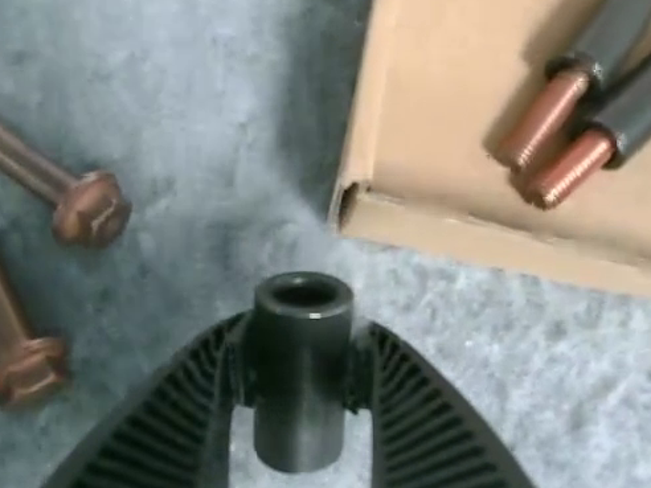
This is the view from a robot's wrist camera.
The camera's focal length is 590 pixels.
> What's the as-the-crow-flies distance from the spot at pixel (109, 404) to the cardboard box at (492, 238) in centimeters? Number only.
9.7
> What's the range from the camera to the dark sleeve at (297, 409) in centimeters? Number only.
11.6
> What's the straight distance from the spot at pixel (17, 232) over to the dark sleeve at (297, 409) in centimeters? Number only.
8.7
